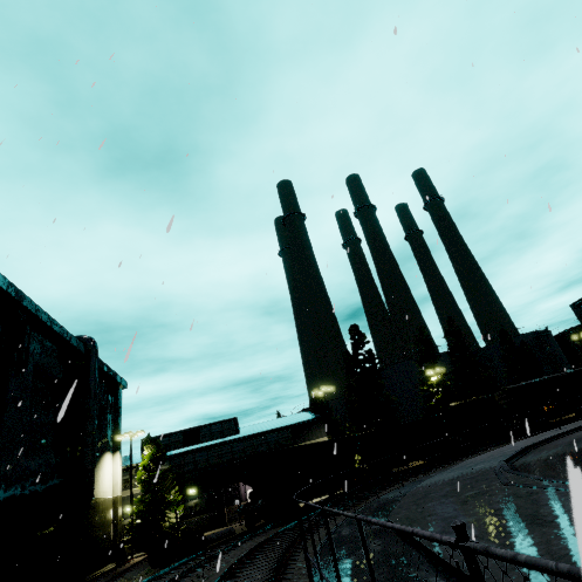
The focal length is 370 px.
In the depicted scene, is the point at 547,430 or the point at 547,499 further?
the point at 547,430

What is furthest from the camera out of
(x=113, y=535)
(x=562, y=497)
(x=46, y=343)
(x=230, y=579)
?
(x=113, y=535)

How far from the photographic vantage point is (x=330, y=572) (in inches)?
451

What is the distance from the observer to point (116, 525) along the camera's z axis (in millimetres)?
36502

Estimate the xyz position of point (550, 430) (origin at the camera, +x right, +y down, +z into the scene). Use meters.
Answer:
(26.43, 13.92, 37.18)

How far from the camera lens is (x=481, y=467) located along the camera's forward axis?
2374 centimetres

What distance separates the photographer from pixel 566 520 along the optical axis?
28.9 feet

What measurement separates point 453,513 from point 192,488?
3436 centimetres

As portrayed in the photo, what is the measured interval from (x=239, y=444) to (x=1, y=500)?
25499mm

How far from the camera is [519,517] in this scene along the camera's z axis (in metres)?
10.3

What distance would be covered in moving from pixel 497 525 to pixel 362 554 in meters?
4.36

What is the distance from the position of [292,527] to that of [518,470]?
12611mm

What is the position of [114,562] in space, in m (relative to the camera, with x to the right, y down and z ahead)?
(-14.86, 23.08, 35.35)

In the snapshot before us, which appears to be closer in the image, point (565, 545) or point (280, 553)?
point (565, 545)

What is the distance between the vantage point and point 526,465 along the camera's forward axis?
2119 centimetres

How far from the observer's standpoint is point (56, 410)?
28.5 m

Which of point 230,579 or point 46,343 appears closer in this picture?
point 230,579

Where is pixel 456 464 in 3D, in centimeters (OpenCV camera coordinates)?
(1474, 1509, 3327)

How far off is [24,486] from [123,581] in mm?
7716

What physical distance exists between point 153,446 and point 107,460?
13.5 ft

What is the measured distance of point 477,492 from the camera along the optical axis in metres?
15.8

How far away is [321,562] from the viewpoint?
1293 centimetres

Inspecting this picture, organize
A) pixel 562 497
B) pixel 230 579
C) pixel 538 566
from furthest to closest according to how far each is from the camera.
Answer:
pixel 230 579
pixel 562 497
pixel 538 566
